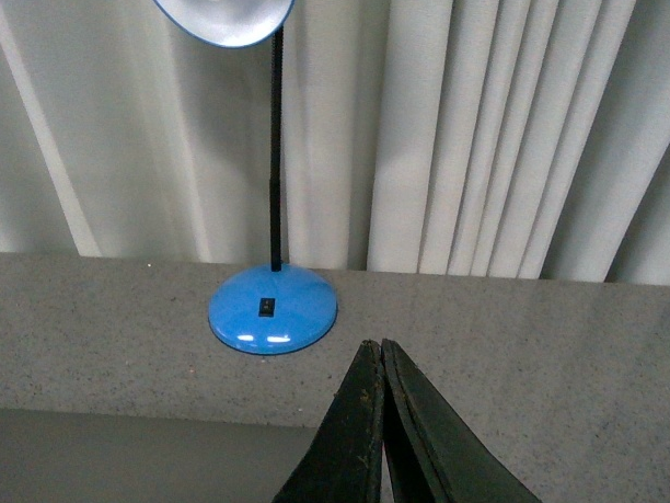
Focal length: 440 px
The range offset of point <313, 262> beyond point <535, 34> is 7 inches.
In terms of distance to the camera, between point <385, 403> and point <220, 355> the larger belongs to point <220, 355>.
Point <557, 385> and point <385, 403> are 15 inches apart.
Point <82, 80> has a depth from the camera of 18 inches.
The image puts point <318, 84> at a depth of 17 inches.
